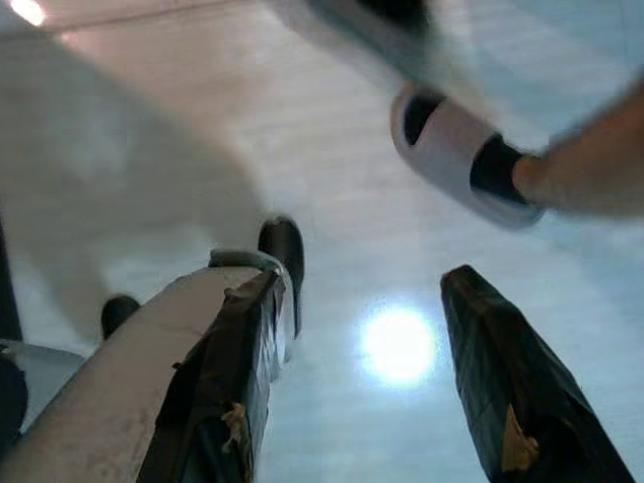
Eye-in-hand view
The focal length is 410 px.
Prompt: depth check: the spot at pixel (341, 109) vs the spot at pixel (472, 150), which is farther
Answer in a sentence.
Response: Depth comparison of the spot at pixel (341, 109) and the spot at pixel (472, 150): the farther is the spot at pixel (341, 109).

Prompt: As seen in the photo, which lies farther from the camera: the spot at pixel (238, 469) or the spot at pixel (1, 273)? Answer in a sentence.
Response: Comparing the spot at pixel (1, 273) and the spot at pixel (238, 469), the more distant object is the spot at pixel (1, 273).

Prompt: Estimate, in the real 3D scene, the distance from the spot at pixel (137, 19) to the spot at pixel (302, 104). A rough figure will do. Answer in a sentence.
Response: The straight-line distance between the spot at pixel (137, 19) and the spot at pixel (302, 104) is 287 mm.

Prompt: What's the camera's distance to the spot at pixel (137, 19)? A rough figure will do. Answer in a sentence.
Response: In this image, the depth of the spot at pixel (137, 19) is roughly 627 mm.

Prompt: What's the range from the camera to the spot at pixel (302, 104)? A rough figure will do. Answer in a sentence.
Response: The distance between the lens and the spot at pixel (302, 104) is 624 mm.

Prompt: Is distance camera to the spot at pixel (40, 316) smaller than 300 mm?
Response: Nope

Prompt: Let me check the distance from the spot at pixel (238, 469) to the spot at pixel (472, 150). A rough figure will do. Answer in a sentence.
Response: The direct distance between the spot at pixel (238, 469) and the spot at pixel (472, 150) works out to 524 mm.

